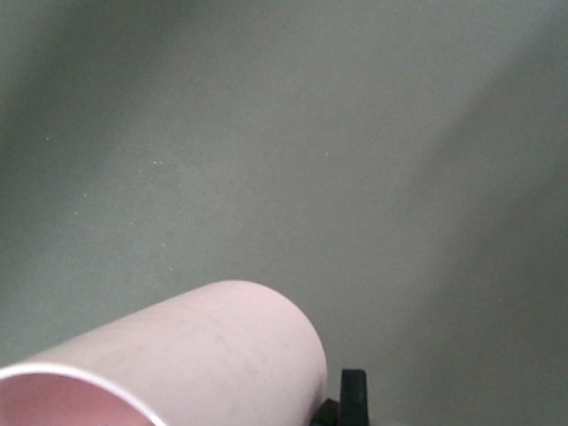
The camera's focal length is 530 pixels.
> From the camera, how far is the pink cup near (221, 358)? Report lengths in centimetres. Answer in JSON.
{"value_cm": 12.0}
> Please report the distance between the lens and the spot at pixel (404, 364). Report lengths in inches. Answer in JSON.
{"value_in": 19.7}
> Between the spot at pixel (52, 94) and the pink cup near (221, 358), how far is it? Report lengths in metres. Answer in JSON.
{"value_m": 0.448}
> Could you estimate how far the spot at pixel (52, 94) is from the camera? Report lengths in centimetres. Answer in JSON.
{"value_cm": 49.9}
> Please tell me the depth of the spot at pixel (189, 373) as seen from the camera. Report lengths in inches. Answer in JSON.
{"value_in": 4.4}
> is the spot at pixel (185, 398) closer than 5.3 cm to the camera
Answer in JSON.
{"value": false}
